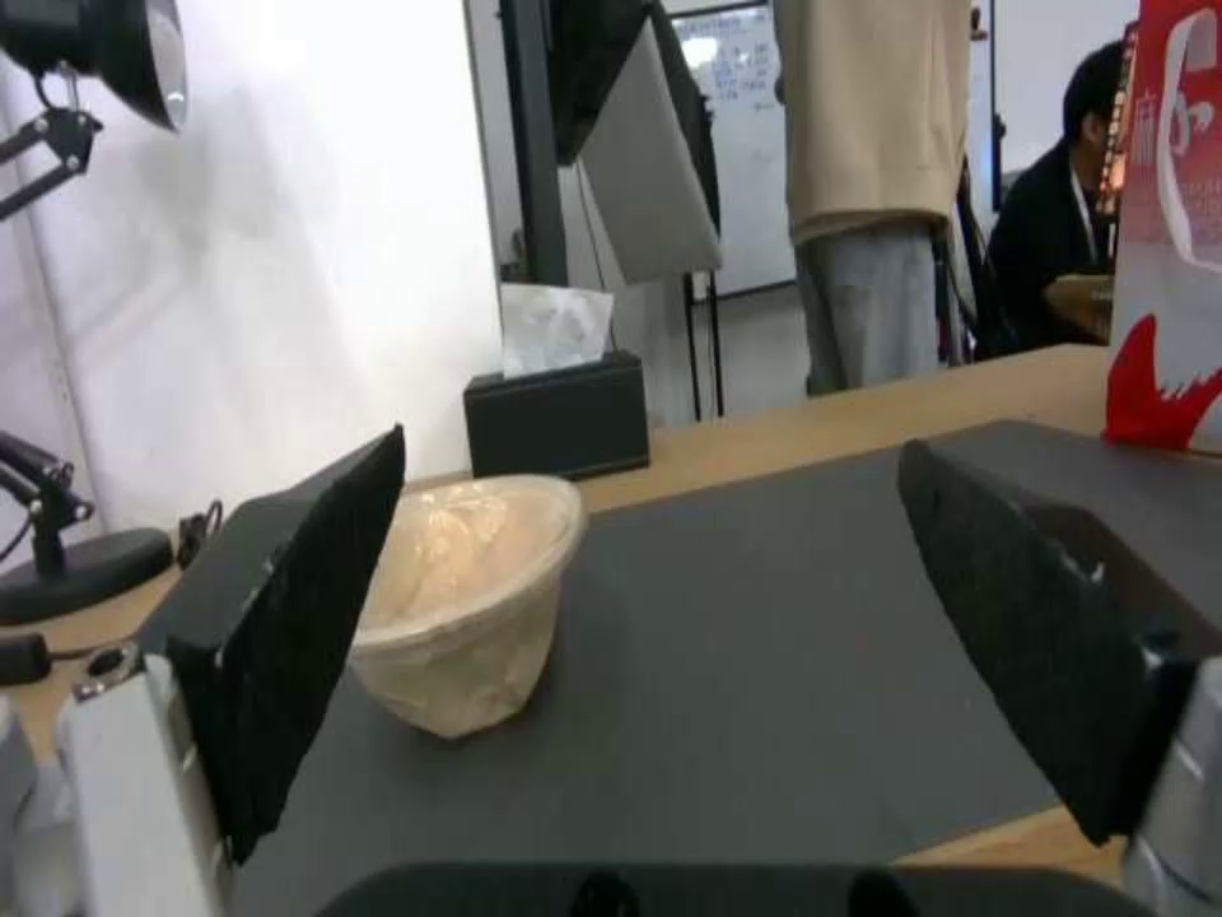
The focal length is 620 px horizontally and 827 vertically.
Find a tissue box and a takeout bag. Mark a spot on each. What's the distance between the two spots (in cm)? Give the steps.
Tissue box: at (574, 424), depth ~ 68.7 cm
Takeout bag: at (1165, 386), depth ~ 49.0 cm
Offset in the image plane ~ 48.6 cm
Depth offset = 68.7 - 49.0 = 19.7 cm
Distance = sqrt(offset in the image plane**2 + depth offset**2) = sqrt(48.6**2 + 19.7**2) = 52.4 cm
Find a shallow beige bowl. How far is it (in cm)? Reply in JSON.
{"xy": [456, 628], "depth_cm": 25.9}
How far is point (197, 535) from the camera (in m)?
0.685
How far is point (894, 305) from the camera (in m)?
1.261
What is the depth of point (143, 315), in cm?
76.4
